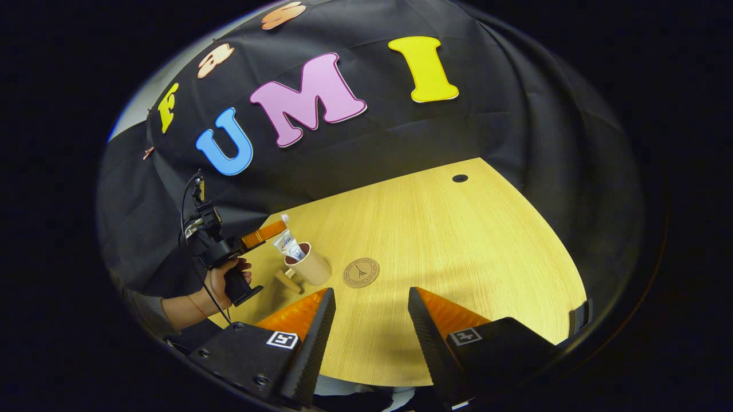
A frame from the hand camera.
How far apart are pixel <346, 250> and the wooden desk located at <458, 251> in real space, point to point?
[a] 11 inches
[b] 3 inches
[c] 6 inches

[a] 11 inches

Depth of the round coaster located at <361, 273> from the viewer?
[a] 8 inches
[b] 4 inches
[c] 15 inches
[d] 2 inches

[c] 15 inches

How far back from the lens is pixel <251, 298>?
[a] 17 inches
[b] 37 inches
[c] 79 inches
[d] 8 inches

[a] 17 inches

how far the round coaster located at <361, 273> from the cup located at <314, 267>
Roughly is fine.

4 inches

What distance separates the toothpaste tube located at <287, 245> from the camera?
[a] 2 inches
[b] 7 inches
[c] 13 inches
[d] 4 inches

[c] 13 inches

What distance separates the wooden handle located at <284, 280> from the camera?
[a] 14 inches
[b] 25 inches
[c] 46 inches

[a] 14 inches

